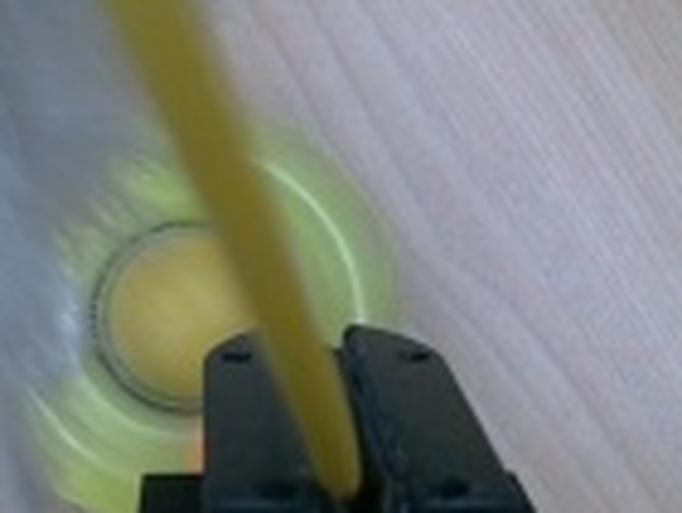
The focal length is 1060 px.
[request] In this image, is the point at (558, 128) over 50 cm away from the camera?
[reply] no
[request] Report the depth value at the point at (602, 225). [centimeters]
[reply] Approximately 28.5 cm.
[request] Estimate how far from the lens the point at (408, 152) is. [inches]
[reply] Around 10.8 in.
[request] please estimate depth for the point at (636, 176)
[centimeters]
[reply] It's roughly 28.8 cm from the lens.
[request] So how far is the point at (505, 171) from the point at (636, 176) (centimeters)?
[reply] Straight line: 3.6 cm.
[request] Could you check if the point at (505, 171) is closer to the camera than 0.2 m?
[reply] no
